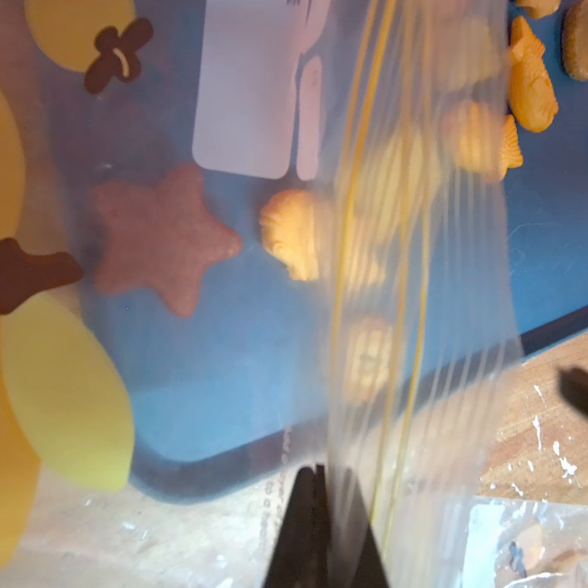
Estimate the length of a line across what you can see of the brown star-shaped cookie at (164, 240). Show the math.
Actual span ≈ 4.8 cm
Edge pixels: (107, 241), (240, 239)
Span in the image = sqrt((240 - 107)^2 + (241 - 239)^2) = 133 px
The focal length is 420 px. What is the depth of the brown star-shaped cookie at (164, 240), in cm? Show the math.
Depth = focal length * actual span / span in the image = 420 * 4.8 / 133 = 15.2 cm
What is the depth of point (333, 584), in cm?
6.8
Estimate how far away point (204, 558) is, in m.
0.172
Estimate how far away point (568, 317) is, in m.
0.281
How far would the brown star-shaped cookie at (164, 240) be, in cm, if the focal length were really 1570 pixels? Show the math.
Depth = focal length * actual span / span in the image = 1570 * 4.8 / 133 = 56.7 cm
